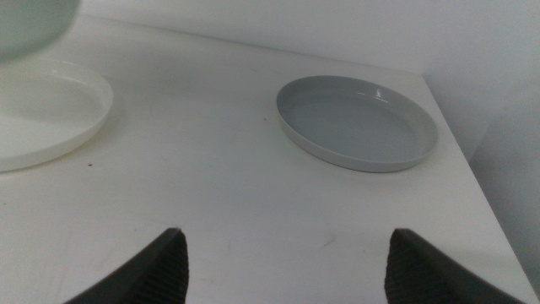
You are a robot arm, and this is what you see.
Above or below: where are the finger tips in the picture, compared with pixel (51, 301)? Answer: In the picture, the finger tips are above pixel (51, 301).
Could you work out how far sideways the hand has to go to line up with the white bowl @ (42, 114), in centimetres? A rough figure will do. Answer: That's 23 cm to the left.
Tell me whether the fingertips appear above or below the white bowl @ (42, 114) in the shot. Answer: The fingertips appear below the white bowl @ (42, 114) in the shot.
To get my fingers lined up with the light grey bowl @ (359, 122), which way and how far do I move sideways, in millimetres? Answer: Around 99 mm to the right.
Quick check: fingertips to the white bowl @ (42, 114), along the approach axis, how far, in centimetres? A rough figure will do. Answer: 27 cm in the pointing direction.
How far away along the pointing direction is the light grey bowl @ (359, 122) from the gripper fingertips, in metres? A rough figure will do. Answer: 0.34 m in the pointing direction.
